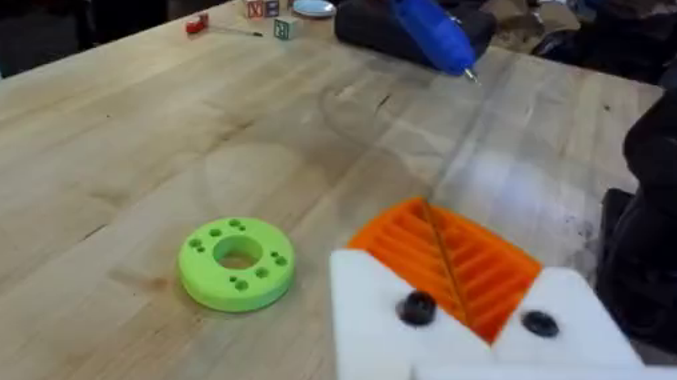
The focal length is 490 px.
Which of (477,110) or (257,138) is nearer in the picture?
(257,138)

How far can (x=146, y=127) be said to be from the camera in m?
0.542

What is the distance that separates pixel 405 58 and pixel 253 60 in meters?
0.251

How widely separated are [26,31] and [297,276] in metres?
3.294

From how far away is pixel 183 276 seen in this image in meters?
0.354

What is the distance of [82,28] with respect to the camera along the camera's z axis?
257.8 centimetres

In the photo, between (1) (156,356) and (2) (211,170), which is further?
(2) (211,170)

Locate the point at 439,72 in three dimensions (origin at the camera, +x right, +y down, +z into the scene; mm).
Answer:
(159, -185, 780)

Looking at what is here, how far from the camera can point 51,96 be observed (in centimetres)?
57.3

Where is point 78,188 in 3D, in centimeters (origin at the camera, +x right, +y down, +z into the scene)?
(-24.4, -0.1, 44.0)

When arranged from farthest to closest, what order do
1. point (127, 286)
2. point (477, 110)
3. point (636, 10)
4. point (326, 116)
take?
point (636, 10) → point (477, 110) → point (326, 116) → point (127, 286)

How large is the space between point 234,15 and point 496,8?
974 millimetres

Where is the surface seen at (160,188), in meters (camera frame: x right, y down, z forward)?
(-0.170, -0.001, 0.456)

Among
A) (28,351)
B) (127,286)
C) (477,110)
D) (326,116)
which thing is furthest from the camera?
(477,110)

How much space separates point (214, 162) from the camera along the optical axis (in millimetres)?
504

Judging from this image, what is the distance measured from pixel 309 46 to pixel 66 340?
2.011 feet

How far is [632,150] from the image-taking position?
0.375 meters

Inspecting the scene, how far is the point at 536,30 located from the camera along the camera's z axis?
4.893ft

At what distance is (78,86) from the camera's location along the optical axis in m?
0.603

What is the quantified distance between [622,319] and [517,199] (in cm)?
16.2

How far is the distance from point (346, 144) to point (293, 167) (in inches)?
3.25

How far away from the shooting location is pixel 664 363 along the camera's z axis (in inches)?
14.46

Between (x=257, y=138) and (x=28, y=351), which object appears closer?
(x=28, y=351)
